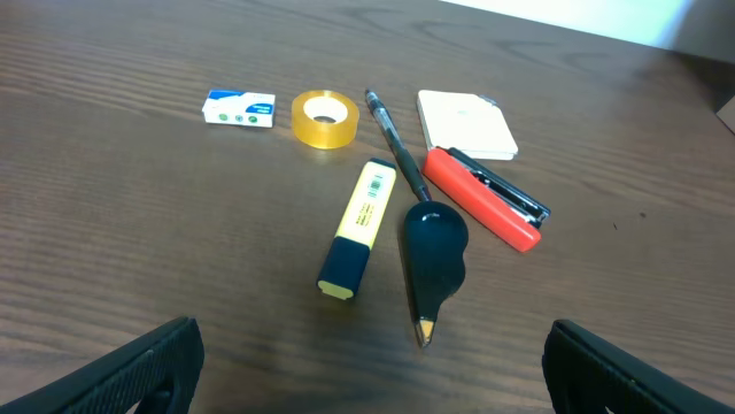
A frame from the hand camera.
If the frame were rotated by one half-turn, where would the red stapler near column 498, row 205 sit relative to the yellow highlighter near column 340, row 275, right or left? left
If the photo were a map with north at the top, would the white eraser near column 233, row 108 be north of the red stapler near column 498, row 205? yes
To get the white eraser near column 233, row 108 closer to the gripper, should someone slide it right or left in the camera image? right
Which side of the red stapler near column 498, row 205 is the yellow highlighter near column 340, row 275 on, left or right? left
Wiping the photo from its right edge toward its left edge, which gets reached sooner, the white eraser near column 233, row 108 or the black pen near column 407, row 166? the black pen
